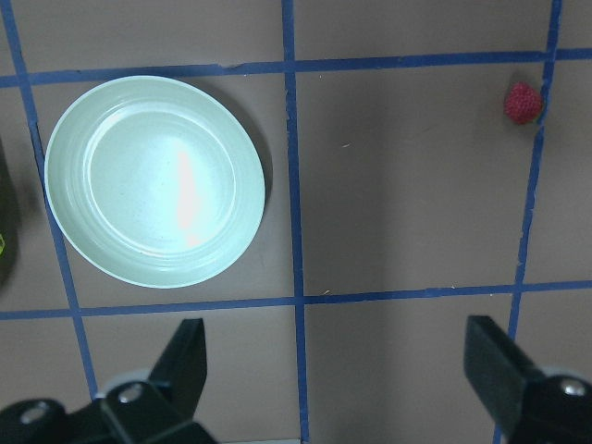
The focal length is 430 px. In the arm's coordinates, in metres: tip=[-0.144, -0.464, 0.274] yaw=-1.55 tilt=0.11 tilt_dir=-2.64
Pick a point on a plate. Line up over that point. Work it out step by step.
Plate: pixel (154, 185)
Going straight down, the gripper lands at: (306, 175)
Gap right in the image: about -0.147 m
Gap up in the image: about -0.006 m
Image right, in the arm's axes = (cos(yaw), sin(yaw)) = (cos(-1.55), sin(-1.55)) = (0.021, -1.000)
Image up, in the arm's axes = (-sin(yaw), cos(yaw)) = (1.000, 0.021)
Move = gap right * image right + gap up * image up = -0.147 * (0.021, -1.000) + (-0.006) * (1.000, 0.021) = (-0.009, 0.147) m
Target = tip + move = (-0.144, -0.464) + (-0.009, 0.147) = (-0.153, -0.317) m
Distance to move = sqrt((-0.009)^2 + 0.147^2) = 0.147 m
Lined up before the move (within 0.02 m)? 0.147 >= 0.02, so no
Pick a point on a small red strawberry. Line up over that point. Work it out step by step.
Small red strawberry: pixel (523, 105)
Going straight down, the gripper lands at: (306, 175)
Gap right in the image: about 0.193 m
Gap up in the image: about 0.063 m
Image right, in the arm's axes = (cos(yaw), sin(yaw)) = (cos(-1.55), sin(-1.55)) = (0.021, -1.000)
Image up, in the arm's axes = (-sin(yaw), cos(yaw)) = (1.000, 0.021)
Move = gap right * image right + gap up * image up = 0.193 * (0.021, -1.000) + 0.063 * (1.000, 0.021) = (0.067, -0.192) m
Target = tip + move = (-0.144, -0.464) + (0.067, -0.192) = (-0.077, -0.656) m
Distance to move = sqrt(0.067^2 + (-0.192)^2) = 0.203 m
Lined up before the move (within 0.02 m)? 0.203 >= 0.02, so no
